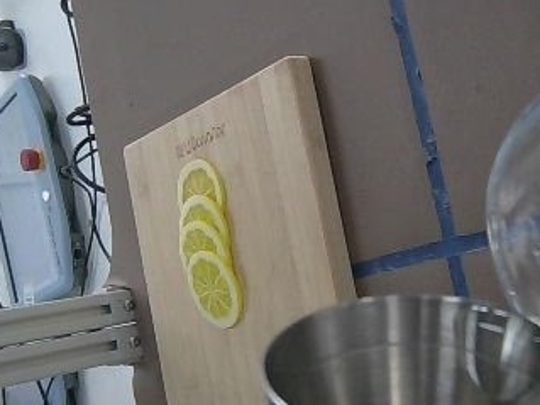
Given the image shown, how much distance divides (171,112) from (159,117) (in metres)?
0.019

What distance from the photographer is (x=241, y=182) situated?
21.89 inches

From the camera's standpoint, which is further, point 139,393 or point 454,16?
point 139,393

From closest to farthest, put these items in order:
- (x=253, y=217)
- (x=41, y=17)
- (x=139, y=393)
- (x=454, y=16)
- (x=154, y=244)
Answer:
(x=454, y=16), (x=253, y=217), (x=154, y=244), (x=139, y=393), (x=41, y=17)

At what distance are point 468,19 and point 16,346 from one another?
0.450 m

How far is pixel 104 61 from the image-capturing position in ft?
2.427

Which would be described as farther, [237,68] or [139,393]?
[139,393]

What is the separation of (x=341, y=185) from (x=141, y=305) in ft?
0.907

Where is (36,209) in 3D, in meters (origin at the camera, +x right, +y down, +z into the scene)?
(-0.310, 0.009, 1.094)

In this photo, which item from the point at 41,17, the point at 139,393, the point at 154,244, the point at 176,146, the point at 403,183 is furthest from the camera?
the point at 41,17

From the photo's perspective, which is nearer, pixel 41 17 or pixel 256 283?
pixel 256 283

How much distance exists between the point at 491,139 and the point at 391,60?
0.279ft

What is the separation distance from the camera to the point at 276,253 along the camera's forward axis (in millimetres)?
531

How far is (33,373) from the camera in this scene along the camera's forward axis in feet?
2.178

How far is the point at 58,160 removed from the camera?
1056mm

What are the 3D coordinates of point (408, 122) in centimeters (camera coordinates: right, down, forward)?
(8.0, -4.6, 44.9)

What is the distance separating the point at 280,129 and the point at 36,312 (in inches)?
11.35

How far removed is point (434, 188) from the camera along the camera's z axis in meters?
0.437

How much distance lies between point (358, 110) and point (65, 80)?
2.176 ft

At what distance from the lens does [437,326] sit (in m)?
0.197

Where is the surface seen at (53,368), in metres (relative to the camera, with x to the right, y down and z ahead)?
(-0.177, 0.137, 0.673)

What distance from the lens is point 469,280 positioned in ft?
1.384

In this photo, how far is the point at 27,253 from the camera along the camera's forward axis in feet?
3.725
